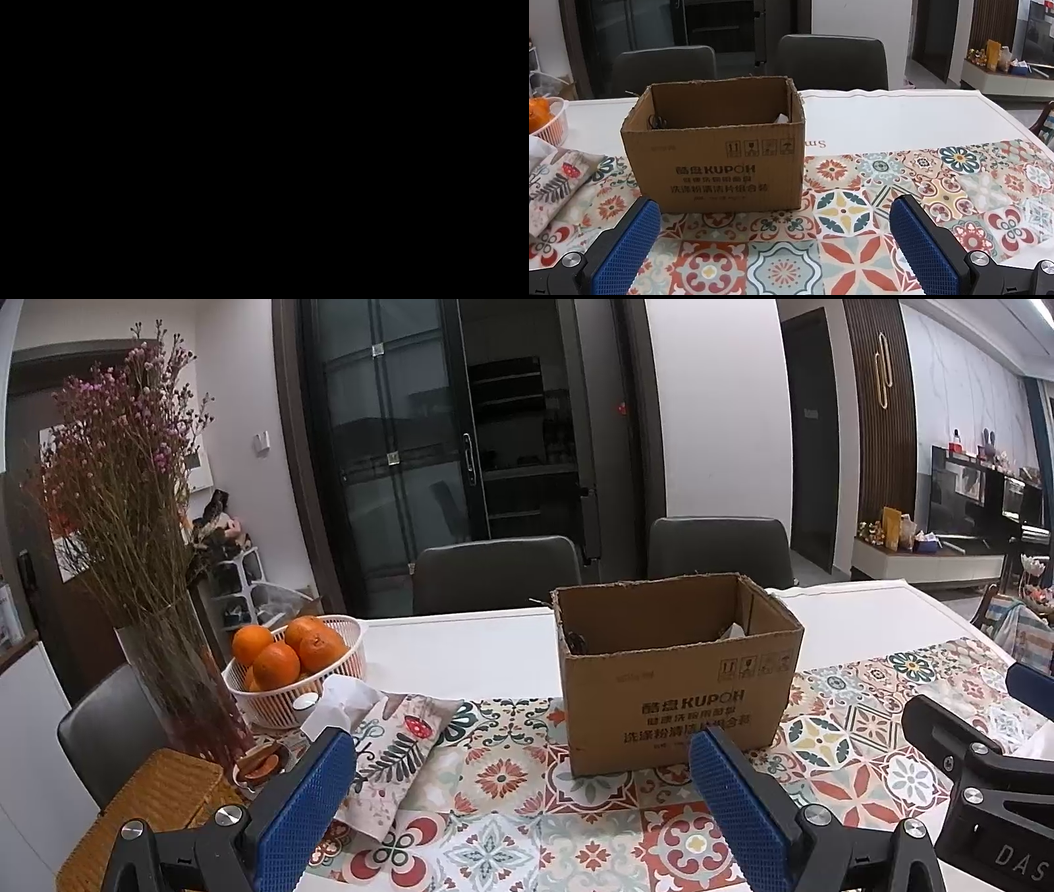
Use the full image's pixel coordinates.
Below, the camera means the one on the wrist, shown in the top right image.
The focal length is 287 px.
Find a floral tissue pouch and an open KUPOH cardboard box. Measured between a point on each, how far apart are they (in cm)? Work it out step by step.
Floral tissue pouch: pixel (547, 192), depth ≈ 34.6 cm
Open KUPOH cardboard box: pixel (718, 163), depth ≈ 34.8 cm
Difference in the image plane ≈ 30.8 cm
Depth difference = 34.8 - 34.6 = 0.2 cm
Straight-line distance = sqrt(difference in the image plane^2 + depth difference^2) = sqrt(30.8^2 + 0.2^2) = 30.8 cm
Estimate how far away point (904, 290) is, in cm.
26.9
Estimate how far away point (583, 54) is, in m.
1.604
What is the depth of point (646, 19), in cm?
155.3
